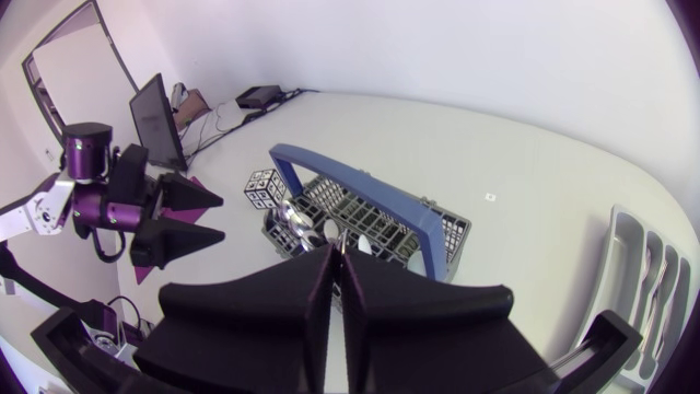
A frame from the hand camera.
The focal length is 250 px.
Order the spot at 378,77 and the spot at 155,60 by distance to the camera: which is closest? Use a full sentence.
Out of the spot at 378,77 and the spot at 155,60, closest to the camera is the spot at 378,77.
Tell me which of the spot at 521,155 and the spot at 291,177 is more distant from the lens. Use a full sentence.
Seen from the camera, of the spot at 521,155 and the spot at 291,177 the further one is the spot at 521,155.
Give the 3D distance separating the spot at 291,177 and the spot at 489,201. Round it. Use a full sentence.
The estimated distance from the spot at 489,201 to the spot at 291,177 is 32 cm.
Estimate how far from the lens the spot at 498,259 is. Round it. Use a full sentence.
From the viewpoint of this photo, the spot at 498,259 is 30 cm away.
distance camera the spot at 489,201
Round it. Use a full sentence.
Looking through the camera, the spot at 489,201 is about 37 cm away.
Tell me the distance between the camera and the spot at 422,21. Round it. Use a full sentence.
Measured from the camera, the spot at 422,21 is 48 cm away.
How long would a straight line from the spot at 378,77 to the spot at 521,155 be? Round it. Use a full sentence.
Measured in 3D, the distance from the spot at 378,77 to the spot at 521,155 is 47 cm.
